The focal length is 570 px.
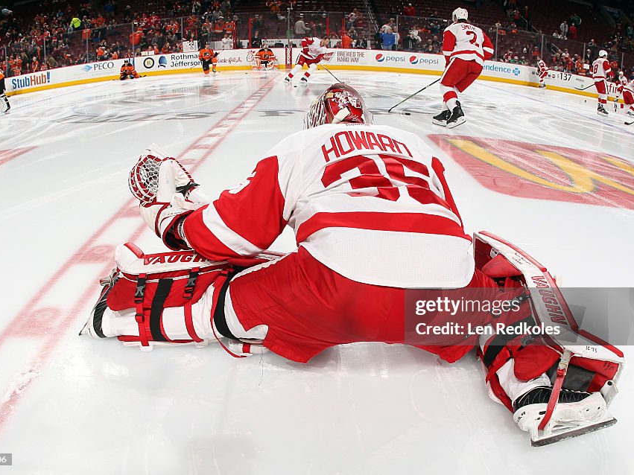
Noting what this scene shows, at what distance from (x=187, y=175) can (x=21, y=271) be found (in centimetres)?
101

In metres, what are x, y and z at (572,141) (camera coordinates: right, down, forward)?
(3.05, -1.14, 6.70)

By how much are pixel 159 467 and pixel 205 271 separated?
675 mm

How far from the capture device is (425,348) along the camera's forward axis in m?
1.82

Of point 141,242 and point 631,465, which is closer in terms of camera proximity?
point 631,465

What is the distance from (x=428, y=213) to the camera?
1593 millimetres

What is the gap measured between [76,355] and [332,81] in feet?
40.8

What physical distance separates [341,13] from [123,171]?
1545cm

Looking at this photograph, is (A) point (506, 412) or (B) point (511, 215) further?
(B) point (511, 215)

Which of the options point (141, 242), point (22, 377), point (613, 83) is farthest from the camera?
point (613, 83)

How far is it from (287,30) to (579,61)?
878cm

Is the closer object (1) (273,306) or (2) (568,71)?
(1) (273,306)

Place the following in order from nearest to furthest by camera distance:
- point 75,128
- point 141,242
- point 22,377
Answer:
point 22,377 → point 141,242 → point 75,128

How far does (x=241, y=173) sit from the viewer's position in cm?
435

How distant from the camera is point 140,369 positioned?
1.80 metres

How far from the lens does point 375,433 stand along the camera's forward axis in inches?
60.3

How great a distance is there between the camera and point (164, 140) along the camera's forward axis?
5.72 m

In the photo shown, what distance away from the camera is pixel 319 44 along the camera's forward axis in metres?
12.6

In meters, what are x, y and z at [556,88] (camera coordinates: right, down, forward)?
(6.19, -3.84, 14.49)

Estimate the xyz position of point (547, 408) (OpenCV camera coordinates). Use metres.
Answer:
(0.59, 0.44, 1.43)

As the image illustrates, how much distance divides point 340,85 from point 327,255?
102 centimetres

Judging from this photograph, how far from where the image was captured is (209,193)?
382 cm

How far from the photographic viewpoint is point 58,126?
22.9 feet
